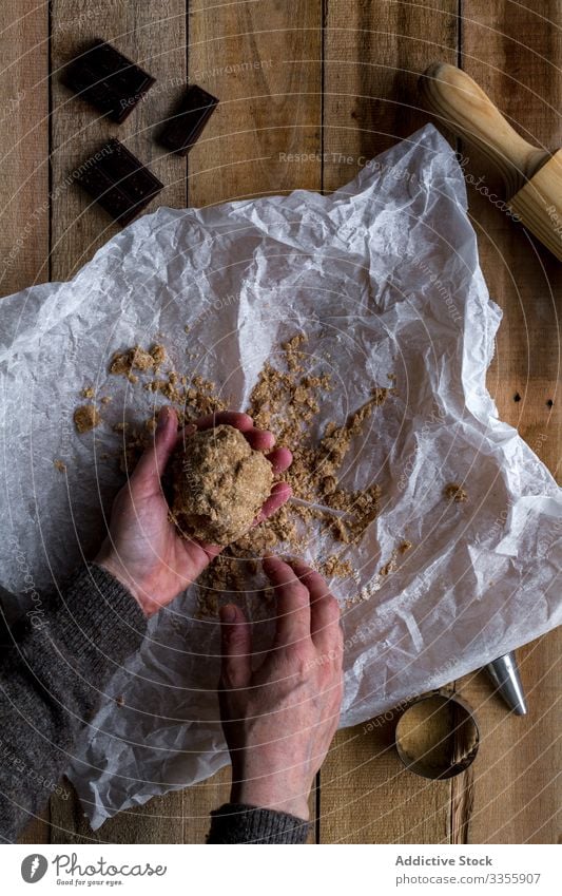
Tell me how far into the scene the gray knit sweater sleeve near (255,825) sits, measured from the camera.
Roughly 95.8 cm.
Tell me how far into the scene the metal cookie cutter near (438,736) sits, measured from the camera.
Roughly 101.5 cm.
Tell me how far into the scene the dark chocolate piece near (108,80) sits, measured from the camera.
Roughly 100.5 cm.
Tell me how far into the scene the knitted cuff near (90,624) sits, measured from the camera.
Roughly 96.7 cm.
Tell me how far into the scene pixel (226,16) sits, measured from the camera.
Roughly 101.4 cm.
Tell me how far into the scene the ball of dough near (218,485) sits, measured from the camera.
Roughly 93.4 cm.
